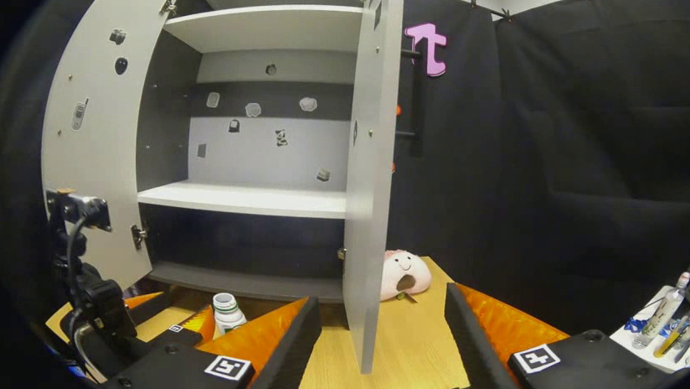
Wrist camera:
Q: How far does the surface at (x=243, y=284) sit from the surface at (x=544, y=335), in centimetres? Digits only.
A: 62.8
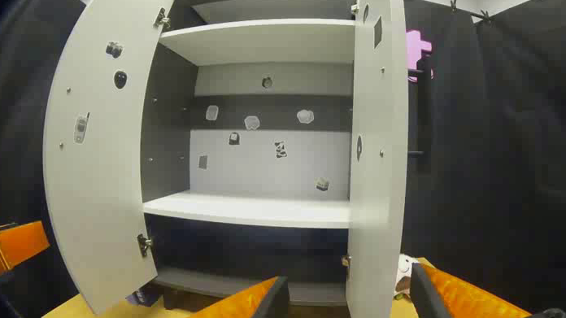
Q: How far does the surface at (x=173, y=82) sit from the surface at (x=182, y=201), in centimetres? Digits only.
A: 36.6
